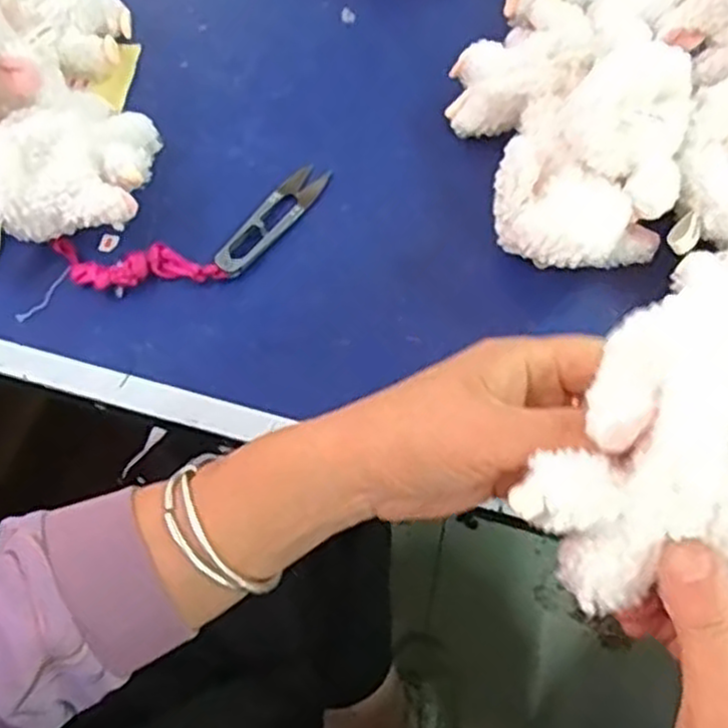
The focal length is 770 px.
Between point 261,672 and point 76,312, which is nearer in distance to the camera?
point 76,312

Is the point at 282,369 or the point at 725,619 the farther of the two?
the point at 282,369

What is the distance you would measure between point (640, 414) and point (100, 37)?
44.8cm

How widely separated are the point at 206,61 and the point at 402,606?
0.628 metres

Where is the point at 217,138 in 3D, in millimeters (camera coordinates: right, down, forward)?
(-101, -154, 517)

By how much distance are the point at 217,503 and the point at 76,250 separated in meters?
0.215

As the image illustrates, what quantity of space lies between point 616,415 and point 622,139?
8.37 inches

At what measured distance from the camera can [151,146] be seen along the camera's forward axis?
487 millimetres

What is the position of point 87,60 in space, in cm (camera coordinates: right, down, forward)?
(-19.2, -21.1, 51.9)

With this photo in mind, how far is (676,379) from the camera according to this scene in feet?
0.913

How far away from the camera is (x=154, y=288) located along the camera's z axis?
17.98 inches

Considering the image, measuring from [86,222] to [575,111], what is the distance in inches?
11.19

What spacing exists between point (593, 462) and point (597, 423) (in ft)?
0.058

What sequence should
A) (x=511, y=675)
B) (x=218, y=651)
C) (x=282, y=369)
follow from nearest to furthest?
(x=282, y=369) < (x=218, y=651) < (x=511, y=675)

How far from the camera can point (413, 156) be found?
1.682 ft

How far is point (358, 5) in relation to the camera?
1.922 feet

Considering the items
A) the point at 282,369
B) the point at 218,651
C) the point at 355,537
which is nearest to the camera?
the point at 282,369

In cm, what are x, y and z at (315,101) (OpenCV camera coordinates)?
(-3.5, -18.6, 53.9)

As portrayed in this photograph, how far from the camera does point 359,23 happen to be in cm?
57.7

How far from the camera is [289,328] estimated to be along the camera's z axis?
1.466 ft

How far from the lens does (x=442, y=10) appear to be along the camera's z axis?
580 mm

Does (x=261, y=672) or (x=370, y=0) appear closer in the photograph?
(x=261, y=672)

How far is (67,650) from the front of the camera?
32.0cm
